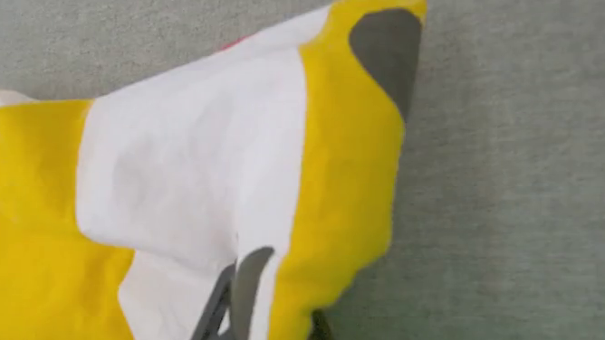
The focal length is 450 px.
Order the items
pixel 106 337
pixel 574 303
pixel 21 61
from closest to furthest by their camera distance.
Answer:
pixel 574 303, pixel 106 337, pixel 21 61

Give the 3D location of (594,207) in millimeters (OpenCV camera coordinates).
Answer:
(64, 9, 103)

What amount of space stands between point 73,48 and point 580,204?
212 mm

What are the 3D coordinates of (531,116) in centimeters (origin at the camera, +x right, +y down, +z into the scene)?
(5.5, -1.3, 11.3)

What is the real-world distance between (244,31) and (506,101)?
3.56 inches

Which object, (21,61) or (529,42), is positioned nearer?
(529,42)

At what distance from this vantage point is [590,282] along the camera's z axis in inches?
3.92

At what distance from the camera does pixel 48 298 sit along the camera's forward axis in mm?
133

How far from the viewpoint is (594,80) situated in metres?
0.110

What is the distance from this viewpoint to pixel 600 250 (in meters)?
0.100

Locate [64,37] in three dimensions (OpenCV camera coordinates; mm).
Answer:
(-117, -65, 217)

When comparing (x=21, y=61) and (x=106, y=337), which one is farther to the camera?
(x=21, y=61)

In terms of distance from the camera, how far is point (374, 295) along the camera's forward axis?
119 mm

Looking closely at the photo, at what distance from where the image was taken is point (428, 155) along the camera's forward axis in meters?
0.122

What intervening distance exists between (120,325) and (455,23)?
12.8cm

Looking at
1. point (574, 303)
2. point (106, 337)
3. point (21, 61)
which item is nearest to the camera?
point (574, 303)

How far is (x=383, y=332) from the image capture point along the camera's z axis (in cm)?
11.5

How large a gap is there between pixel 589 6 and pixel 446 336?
0.086m

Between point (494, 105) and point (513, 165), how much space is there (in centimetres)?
1.6

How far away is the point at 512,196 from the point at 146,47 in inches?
5.83

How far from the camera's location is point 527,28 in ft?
0.393

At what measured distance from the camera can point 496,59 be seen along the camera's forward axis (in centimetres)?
12.1
